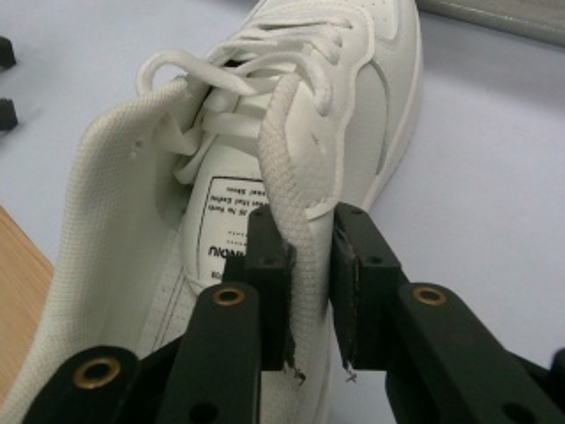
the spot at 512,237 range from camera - 164 mm.
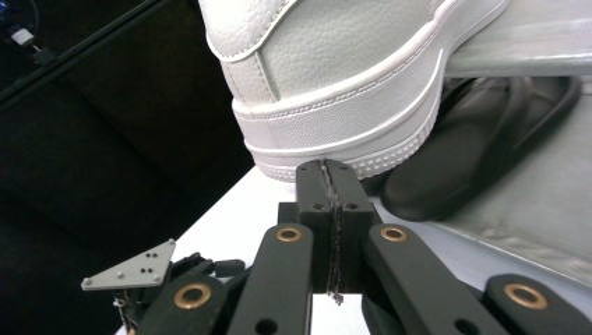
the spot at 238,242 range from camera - 465 mm.
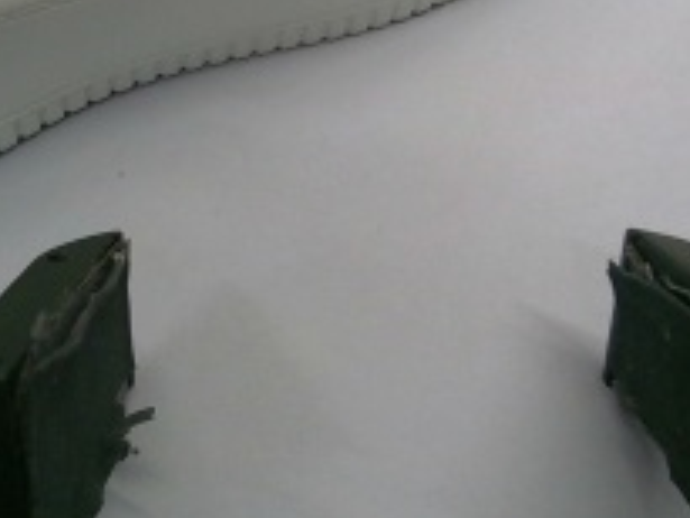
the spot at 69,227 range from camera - 123 mm.
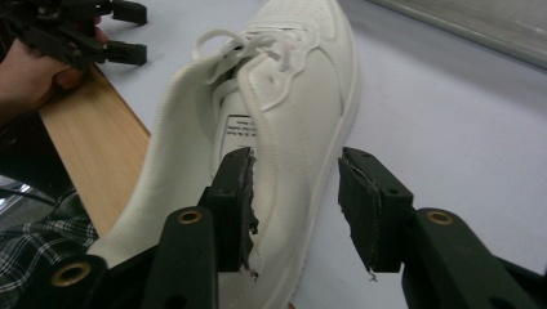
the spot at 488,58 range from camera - 227 mm.
